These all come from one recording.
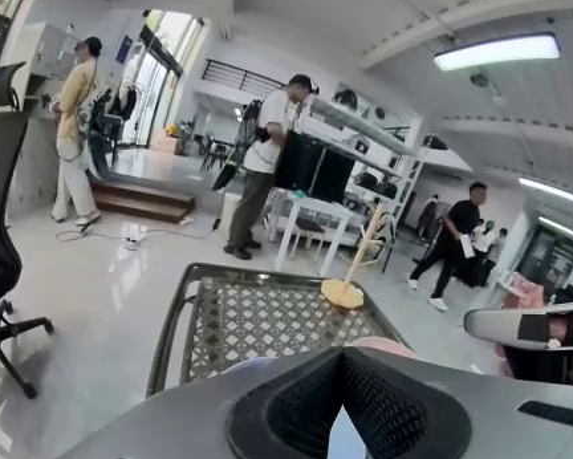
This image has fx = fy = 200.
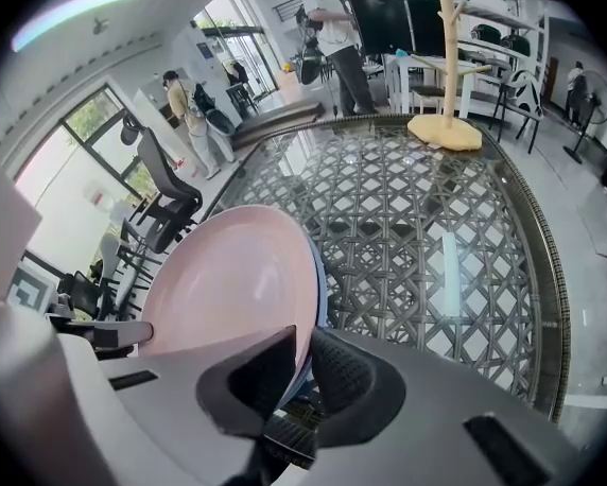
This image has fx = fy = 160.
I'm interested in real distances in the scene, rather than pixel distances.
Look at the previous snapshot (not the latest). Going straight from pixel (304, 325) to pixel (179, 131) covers 7.4m.
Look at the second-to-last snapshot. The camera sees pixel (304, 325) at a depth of 0.5m.
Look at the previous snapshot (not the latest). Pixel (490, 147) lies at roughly 2.5m from the camera.
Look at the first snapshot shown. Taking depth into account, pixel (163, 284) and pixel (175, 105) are 6.5m apart.
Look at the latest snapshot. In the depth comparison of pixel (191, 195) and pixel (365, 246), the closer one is pixel (365, 246).
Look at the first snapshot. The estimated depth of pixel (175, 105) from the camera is 5.7m.
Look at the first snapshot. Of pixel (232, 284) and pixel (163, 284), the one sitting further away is pixel (163, 284).
